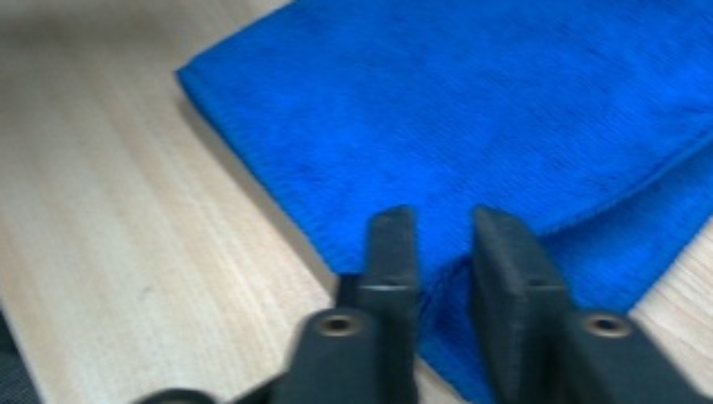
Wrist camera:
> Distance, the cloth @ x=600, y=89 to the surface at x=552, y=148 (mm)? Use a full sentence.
The cloth @ x=600, y=89 and the surface at x=552, y=148 are 31 millimeters apart.
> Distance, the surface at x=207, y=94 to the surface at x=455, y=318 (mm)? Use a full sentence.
The surface at x=207, y=94 and the surface at x=455, y=318 are 112 millimeters apart.
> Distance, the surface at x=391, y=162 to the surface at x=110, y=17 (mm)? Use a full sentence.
The surface at x=391, y=162 and the surface at x=110, y=17 are 142 millimeters apart.
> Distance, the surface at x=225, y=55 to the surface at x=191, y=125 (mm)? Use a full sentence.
The surface at x=225, y=55 and the surface at x=191, y=125 are 28 millimeters apart.
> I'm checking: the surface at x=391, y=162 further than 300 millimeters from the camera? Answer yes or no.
no
